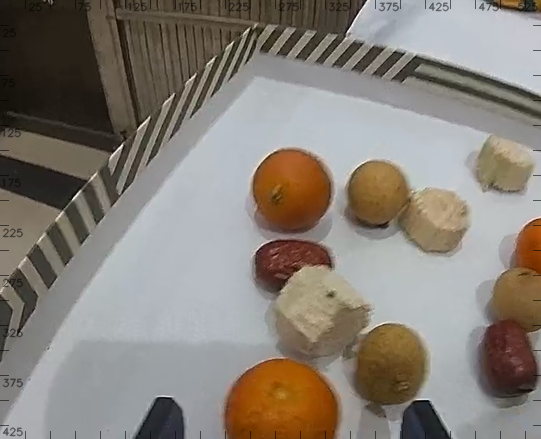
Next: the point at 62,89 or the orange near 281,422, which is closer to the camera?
the orange near 281,422
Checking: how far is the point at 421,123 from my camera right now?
25.5 centimetres
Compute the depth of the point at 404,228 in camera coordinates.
19.2 centimetres
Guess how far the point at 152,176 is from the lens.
20.4 centimetres
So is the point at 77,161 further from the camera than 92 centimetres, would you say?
yep
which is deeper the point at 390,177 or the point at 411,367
the point at 390,177
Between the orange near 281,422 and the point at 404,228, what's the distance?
11.0 centimetres
